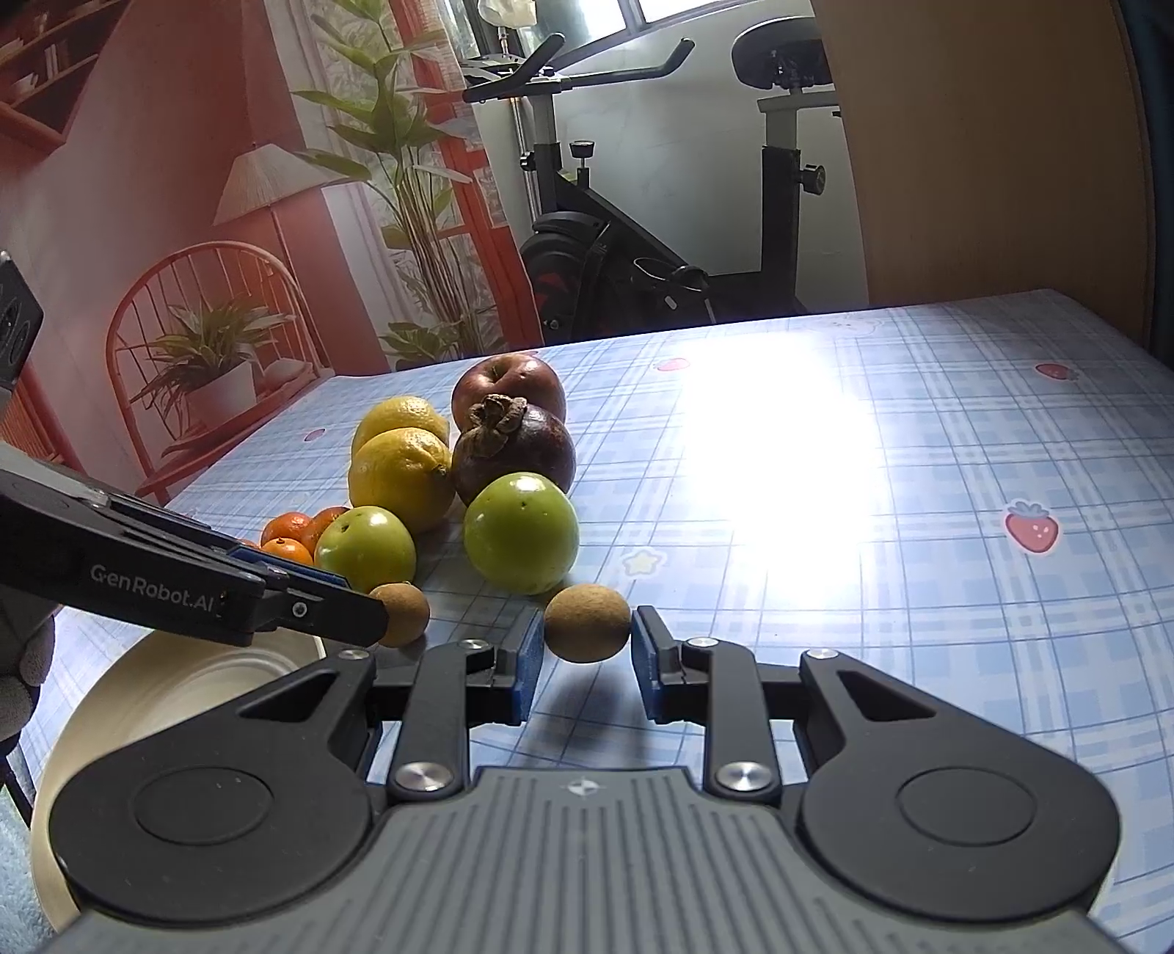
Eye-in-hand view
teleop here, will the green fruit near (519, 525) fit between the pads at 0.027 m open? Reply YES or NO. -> NO
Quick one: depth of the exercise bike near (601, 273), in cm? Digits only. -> 115.2
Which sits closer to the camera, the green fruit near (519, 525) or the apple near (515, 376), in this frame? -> green fruit
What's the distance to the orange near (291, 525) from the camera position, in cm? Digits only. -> 28.5
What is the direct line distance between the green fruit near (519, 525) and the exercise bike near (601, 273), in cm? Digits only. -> 106.9
